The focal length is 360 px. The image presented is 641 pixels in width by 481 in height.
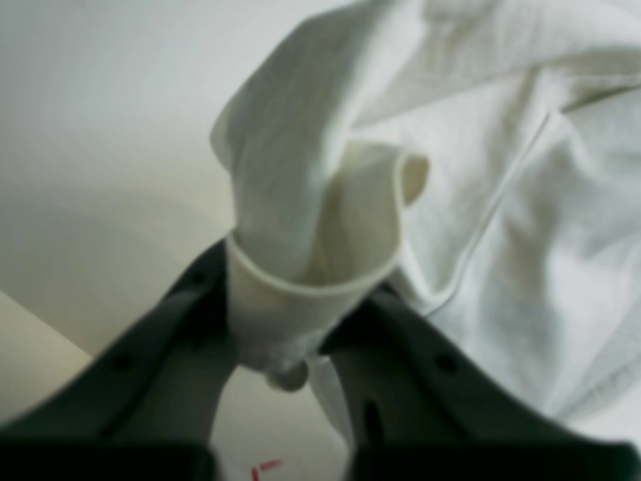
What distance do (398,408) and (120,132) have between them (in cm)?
52.2

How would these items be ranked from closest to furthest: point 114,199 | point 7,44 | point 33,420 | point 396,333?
1. point 33,420
2. point 396,333
3. point 7,44
4. point 114,199

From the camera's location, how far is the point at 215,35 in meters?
0.43

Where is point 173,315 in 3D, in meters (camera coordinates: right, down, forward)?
(-0.031, 0.016, 0.074)

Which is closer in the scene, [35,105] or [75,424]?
[75,424]

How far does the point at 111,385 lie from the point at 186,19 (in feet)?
1.55

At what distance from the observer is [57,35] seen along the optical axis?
0.38 metres

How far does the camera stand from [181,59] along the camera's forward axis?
1.432ft

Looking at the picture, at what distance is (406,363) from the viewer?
0.07m

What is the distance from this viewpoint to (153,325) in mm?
71

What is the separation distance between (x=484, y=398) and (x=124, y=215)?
594mm

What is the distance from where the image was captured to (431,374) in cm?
6.4

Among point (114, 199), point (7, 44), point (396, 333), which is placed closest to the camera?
point (396, 333)

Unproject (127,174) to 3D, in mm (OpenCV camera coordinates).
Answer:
(-282, -96, 507)

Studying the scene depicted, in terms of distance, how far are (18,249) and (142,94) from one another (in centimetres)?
33.9

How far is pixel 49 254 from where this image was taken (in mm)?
557

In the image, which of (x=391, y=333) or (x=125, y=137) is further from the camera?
(x=125, y=137)

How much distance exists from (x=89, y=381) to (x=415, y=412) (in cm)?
5.6

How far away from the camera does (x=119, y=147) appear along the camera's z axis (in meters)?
0.48

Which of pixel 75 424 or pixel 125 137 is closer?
pixel 75 424

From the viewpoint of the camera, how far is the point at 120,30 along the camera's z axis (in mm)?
401

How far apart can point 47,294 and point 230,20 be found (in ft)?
1.81

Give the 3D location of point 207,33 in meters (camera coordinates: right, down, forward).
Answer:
(-0.136, -0.248, 0.426)
